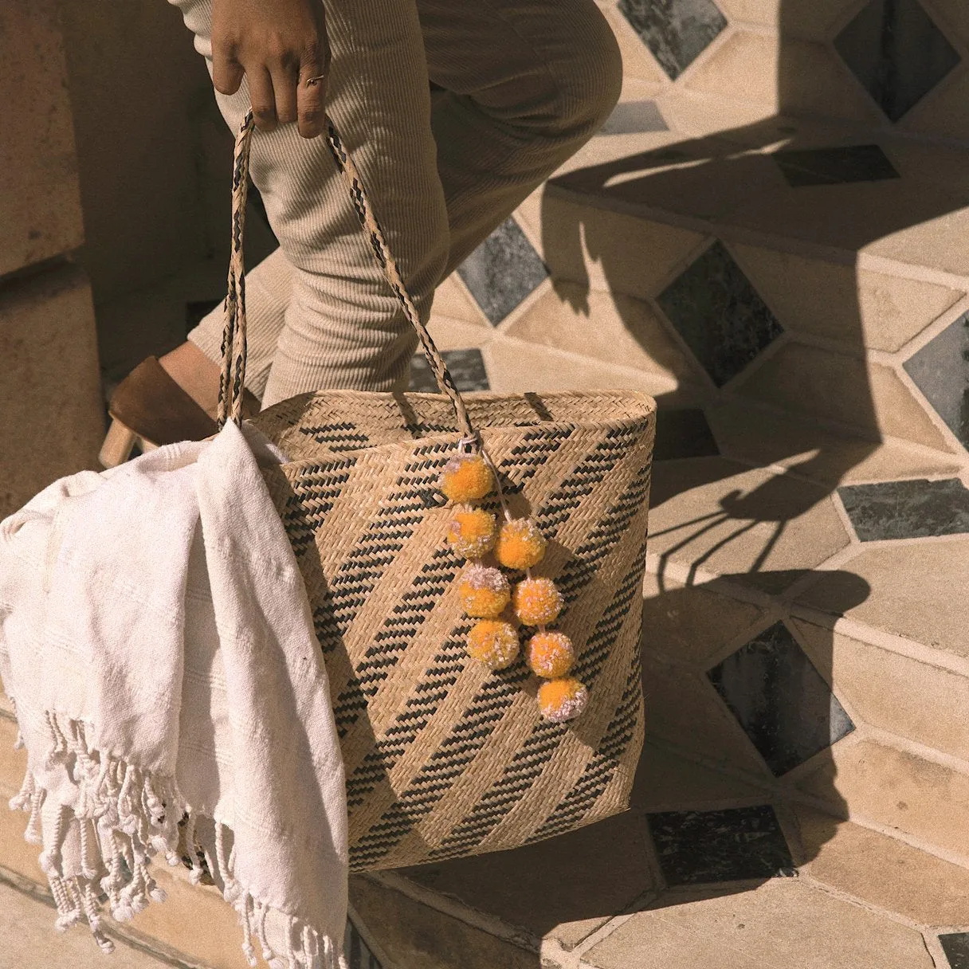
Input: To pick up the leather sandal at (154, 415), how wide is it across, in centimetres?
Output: roughly 8.5 centimetres
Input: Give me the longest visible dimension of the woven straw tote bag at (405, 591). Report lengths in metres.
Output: roughly 0.582 metres
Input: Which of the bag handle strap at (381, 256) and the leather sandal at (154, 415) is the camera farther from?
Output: the leather sandal
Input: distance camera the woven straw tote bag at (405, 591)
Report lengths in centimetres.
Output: roughly 152.9 centimetres
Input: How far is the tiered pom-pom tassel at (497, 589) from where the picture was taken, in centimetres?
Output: roughly 151.3 centimetres
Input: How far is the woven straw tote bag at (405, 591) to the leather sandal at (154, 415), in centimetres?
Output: roughly 53.4 centimetres
